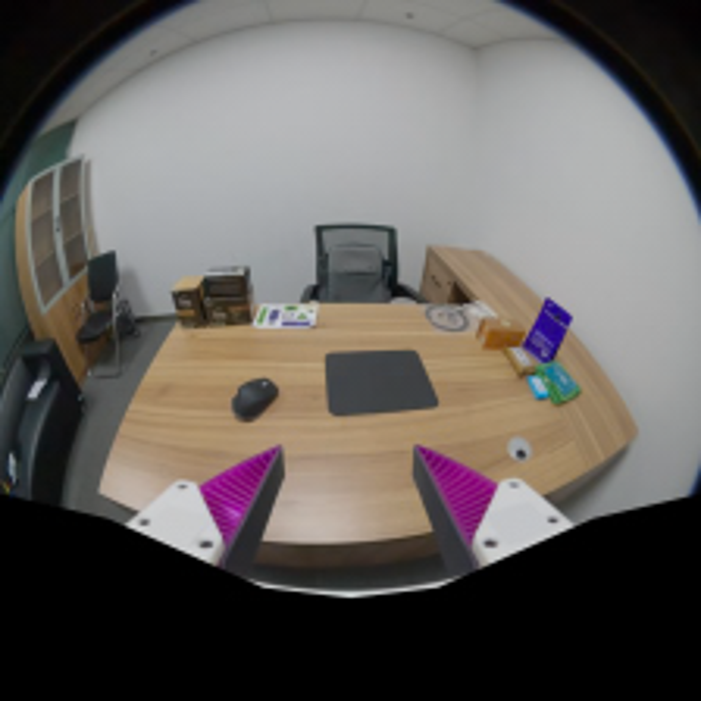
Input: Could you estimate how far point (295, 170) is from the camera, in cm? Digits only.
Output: 152.8
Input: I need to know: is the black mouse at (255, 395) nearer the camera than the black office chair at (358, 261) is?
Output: Yes
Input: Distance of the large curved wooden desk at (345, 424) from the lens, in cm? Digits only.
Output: 55.9
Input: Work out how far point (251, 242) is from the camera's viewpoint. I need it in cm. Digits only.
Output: 181.5
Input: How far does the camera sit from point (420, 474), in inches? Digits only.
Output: 5.5
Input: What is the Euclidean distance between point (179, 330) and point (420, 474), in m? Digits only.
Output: 0.891
